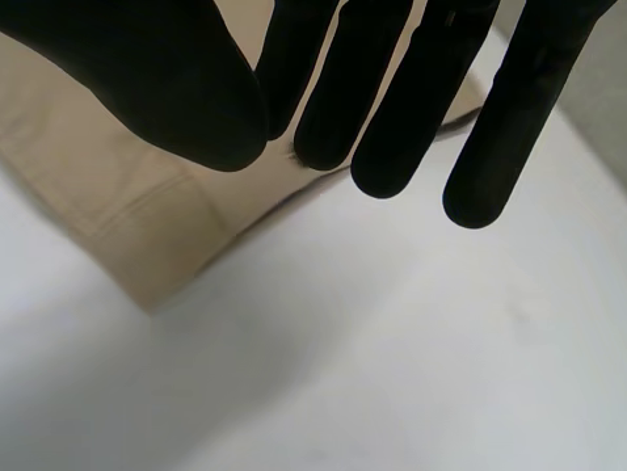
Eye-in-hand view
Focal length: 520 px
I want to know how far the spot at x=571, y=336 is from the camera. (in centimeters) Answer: 40.9 cm.
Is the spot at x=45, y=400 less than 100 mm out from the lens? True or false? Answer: False.
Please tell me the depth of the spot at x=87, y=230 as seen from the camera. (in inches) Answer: 9.1 in.
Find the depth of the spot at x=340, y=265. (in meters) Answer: 0.308 m.
